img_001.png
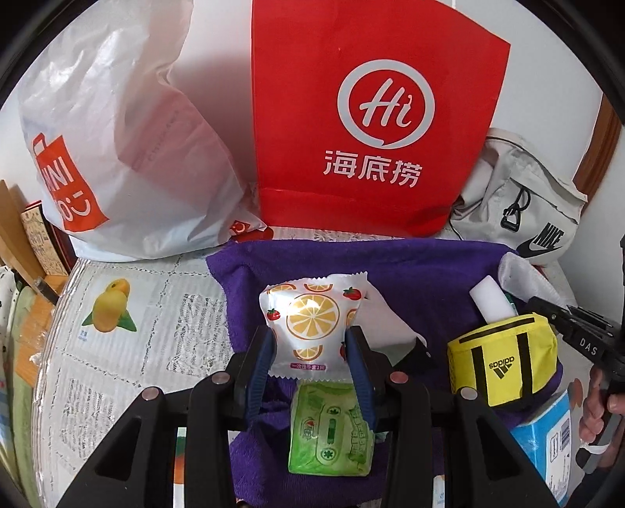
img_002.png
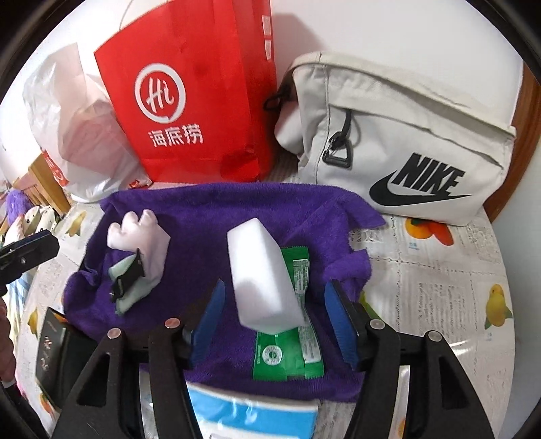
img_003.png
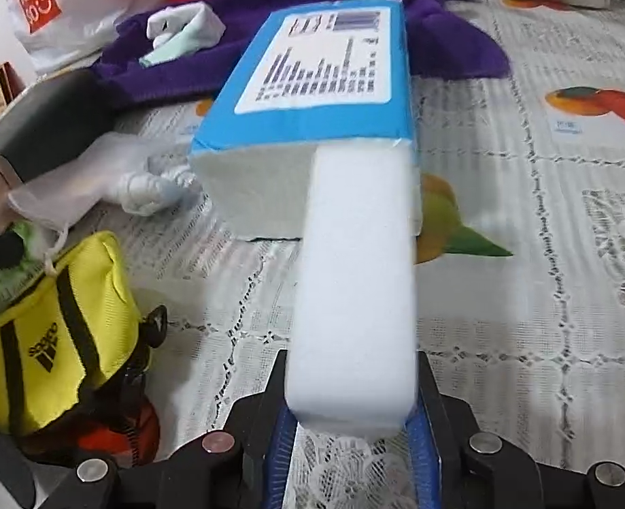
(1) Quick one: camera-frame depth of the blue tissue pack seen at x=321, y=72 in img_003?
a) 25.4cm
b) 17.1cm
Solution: b
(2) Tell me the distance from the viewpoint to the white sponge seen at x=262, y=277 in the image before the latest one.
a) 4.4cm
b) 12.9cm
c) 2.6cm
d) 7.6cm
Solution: b
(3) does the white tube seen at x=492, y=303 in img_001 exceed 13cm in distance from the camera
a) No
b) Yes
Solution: b
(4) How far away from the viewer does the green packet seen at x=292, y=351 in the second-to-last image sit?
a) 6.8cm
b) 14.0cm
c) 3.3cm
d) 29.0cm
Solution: b
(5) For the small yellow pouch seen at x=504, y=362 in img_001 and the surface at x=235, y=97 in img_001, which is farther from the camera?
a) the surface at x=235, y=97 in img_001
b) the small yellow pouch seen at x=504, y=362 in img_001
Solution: a
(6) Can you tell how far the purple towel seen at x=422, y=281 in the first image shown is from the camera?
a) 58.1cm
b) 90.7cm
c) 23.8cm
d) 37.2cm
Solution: c
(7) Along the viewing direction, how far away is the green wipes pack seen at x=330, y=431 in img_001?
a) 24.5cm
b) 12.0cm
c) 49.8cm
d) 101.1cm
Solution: b
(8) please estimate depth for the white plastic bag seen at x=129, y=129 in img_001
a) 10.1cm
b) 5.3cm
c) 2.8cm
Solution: a
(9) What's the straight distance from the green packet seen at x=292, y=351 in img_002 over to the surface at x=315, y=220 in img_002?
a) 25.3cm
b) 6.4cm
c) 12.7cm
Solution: c
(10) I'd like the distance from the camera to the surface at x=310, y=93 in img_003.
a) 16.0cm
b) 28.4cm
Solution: a
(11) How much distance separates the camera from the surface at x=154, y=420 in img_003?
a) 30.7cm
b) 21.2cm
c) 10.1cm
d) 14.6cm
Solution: d
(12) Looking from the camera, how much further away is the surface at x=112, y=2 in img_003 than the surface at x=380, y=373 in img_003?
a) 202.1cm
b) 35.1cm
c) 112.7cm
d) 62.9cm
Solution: b
